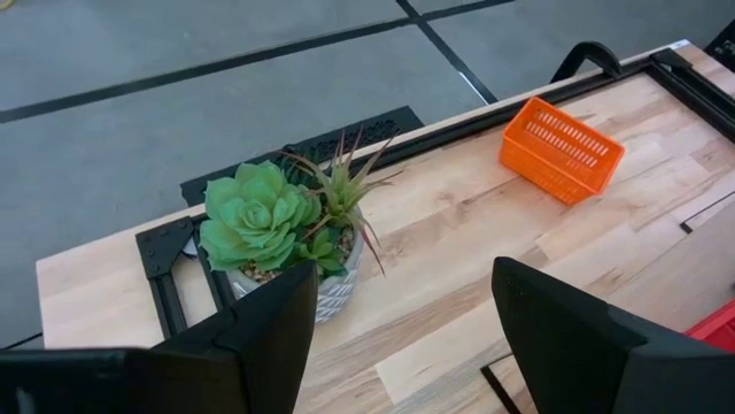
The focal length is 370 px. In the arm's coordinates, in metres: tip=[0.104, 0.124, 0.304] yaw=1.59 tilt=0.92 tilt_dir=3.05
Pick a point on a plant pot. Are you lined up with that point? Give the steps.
Plant pot: pixel (338, 285)
Where the gripper would land if lowered vertically: (341, 396)
Error right in the picture ≈ -0.012 m
Error up in the picture ≈ 0.080 m
Picture right, in the arm's axes = (cos(yaw), sin(yaw)) = (cos(1.59), sin(1.59)) = (-0.019, 1.000)
Picture up, in the arm's axes = (-sin(yaw), cos(yaw)) = (-1.000, -0.019)
Move = error right × picture right + error up × picture up = -0.012 × (-0.019, 1.000) + 0.080 × (-1.000, -0.019) = (-0.080, -0.014) m
Target = tip + move = (0.104, 0.124) + (-0.080, -0.014) = (0.024, 0.110) m
Length of the move = √((-0.080)² + (-0.014)²) = 0.081 m
Lined up (within 0.02 m)? 0.081 ≥ 0.02, so no
